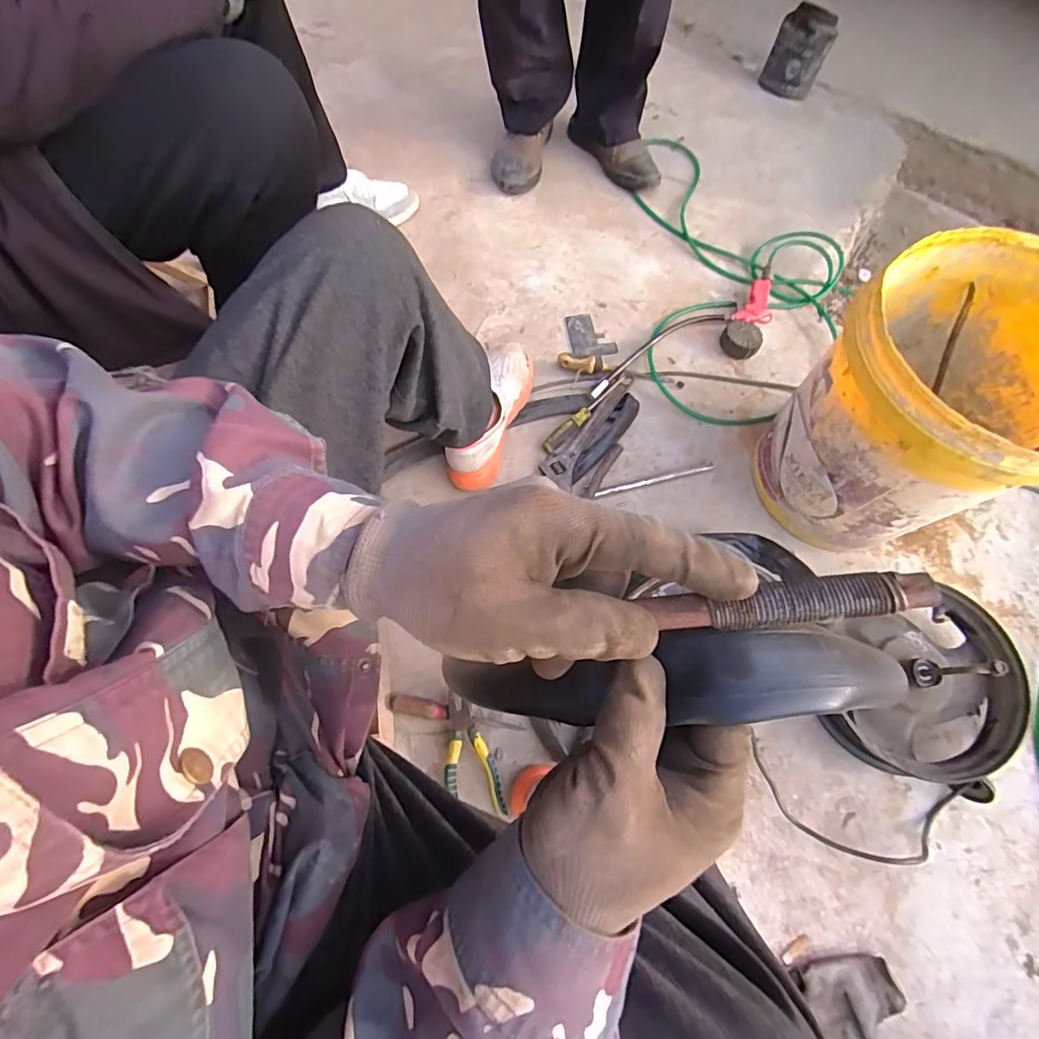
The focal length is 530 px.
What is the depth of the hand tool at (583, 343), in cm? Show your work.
Opposite edges: (559, 354), (615, 354)
True size across the line of sight ≈ 10.4 cm
Size in pixels = 615 - 559 = 56 px
Distance = focal length · true size / size in pixels = 530 · 10.4 / 56 = 98.4 cm
